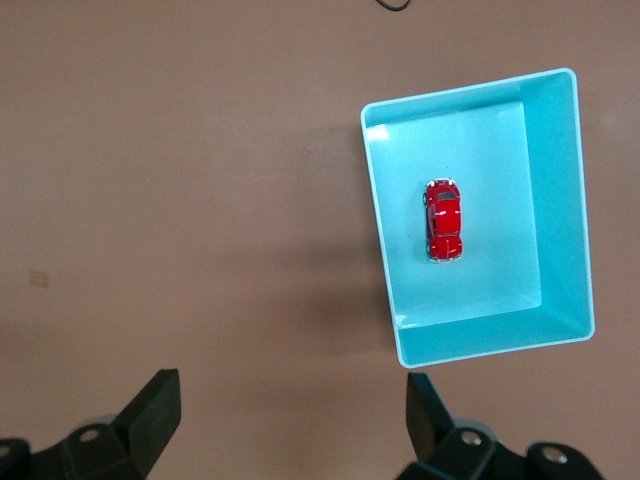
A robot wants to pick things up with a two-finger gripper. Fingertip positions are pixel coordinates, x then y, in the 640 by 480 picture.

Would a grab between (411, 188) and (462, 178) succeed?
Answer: No

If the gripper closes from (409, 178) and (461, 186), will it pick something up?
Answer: No

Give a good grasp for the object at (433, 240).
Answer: [[416, 223], [466, 215]]

